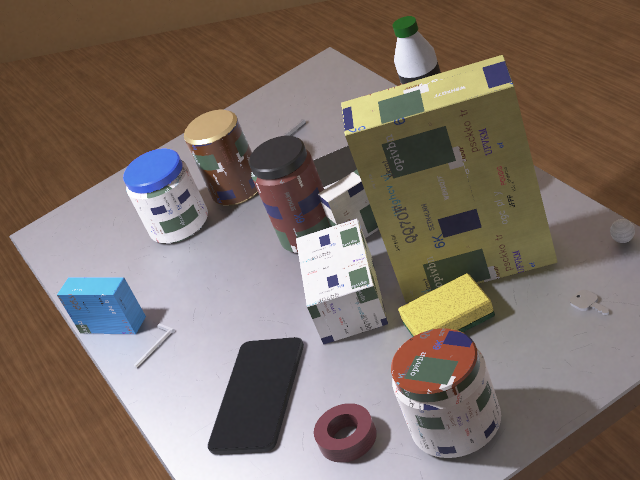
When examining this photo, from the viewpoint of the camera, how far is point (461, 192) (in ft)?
3.913

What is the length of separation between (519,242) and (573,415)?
221 mm

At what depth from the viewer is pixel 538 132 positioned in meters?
2.837

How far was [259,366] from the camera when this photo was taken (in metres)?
1.266

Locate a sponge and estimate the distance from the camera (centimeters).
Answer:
[448, 307], 122.0 centimeters

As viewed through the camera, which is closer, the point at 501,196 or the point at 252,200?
the point at 501,196

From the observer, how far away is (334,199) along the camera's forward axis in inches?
52.97

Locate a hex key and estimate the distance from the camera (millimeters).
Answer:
[156, 344], 1356 millimeters

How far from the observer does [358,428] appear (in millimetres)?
1136

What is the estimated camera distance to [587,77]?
9.683 ft

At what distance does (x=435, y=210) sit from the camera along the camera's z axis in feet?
3.955

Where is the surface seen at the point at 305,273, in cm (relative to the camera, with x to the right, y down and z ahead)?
(-1.6, 3.7, 128.1)

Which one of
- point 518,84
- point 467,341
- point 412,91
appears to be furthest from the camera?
point 518,84

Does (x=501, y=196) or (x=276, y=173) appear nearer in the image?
(x=501, y=196)

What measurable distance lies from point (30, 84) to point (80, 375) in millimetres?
1602

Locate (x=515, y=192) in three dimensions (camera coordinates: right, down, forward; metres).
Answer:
(0.203, -0.049, 1.196)

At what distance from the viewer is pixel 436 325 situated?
3.953 feet

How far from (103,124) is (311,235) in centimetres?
236.1

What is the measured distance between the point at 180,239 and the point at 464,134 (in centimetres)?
49.2
